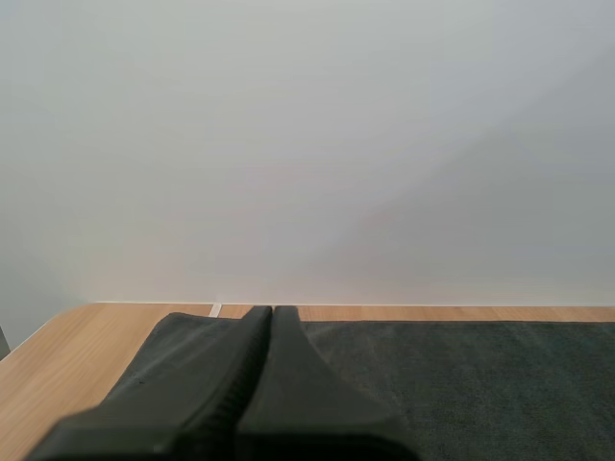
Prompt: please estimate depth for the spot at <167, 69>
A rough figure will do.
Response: Close to 16 in.

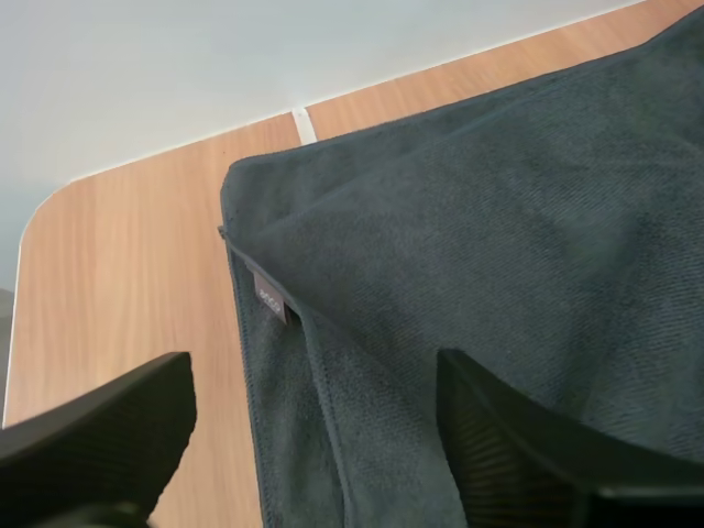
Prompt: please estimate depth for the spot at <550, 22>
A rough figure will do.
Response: Close to 12 in.

